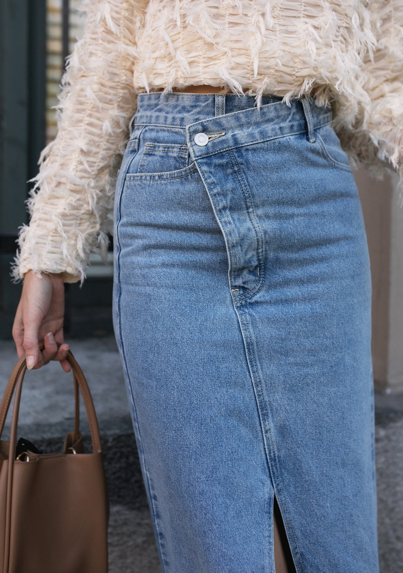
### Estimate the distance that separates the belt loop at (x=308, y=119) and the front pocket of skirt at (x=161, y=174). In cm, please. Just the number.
21.5

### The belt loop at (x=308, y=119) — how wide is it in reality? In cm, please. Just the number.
1.0

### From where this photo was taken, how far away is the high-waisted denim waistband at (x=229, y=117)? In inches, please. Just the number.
36.5

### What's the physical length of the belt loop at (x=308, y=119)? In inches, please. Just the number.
2.5

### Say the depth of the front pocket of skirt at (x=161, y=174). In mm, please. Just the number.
946

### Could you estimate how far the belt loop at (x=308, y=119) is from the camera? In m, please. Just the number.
0.966

